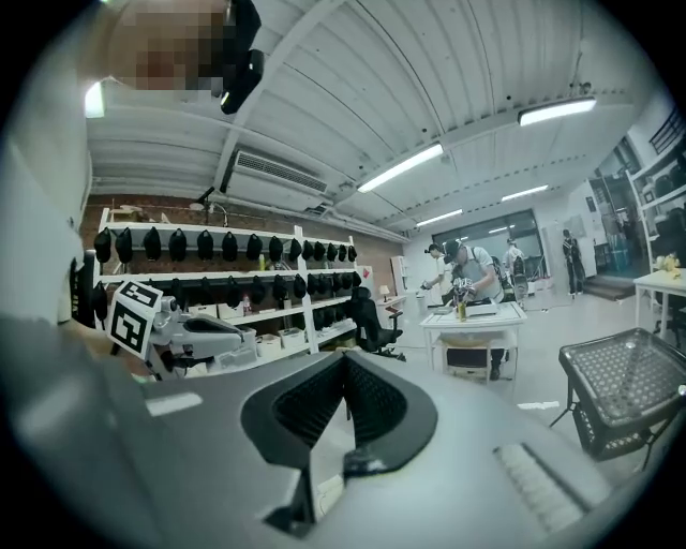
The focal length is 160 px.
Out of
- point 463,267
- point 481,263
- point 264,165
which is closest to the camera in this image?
point 481,263

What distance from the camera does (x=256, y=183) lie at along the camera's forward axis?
1710mm

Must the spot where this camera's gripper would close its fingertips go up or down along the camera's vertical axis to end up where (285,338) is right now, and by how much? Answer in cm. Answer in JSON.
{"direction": "down", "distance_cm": 64.3}

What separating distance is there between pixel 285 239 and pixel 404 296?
3.16 meters

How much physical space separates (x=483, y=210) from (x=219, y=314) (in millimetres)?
6088

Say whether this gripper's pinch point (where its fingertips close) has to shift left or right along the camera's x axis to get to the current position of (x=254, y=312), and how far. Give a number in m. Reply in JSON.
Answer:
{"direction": "left", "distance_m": 0.903}

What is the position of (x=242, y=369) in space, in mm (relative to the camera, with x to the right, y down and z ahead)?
(-896, 852, 1156)

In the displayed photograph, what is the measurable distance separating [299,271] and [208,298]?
95.1 centimetres

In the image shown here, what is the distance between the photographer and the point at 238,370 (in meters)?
1.13

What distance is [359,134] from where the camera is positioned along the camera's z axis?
1.52m

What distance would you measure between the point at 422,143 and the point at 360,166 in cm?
92.2

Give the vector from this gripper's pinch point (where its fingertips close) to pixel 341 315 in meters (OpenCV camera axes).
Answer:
(-0.040, 0.525, 2.004)

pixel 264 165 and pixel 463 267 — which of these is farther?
pixel 264 165

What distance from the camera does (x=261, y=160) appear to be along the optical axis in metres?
1.45

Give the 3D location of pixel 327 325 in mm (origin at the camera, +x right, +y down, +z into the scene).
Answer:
(-217, 659, 1947)

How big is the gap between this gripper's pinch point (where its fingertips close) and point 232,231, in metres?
1.67

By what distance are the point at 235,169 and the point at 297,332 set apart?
6.488 ft

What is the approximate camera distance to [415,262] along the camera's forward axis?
5.21m

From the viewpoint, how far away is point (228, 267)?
177.3 centimetres

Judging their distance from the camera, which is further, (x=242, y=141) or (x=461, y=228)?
(x=461, y=228)

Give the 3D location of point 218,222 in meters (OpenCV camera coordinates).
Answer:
(-1.634, -0.645, 1.723)

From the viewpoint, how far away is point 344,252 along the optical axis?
91.39 inches

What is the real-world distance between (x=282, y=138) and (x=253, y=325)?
2.24 meters

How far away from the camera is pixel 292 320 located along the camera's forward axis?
7.293ft

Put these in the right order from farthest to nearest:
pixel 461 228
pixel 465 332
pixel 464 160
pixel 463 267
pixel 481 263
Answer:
pixel 461 228
pixel 464 160
pixel 463 267
pixel 481 263
pixel 465 332

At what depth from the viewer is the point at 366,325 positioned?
1.95 meters

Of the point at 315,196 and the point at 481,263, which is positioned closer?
the point at 481,263
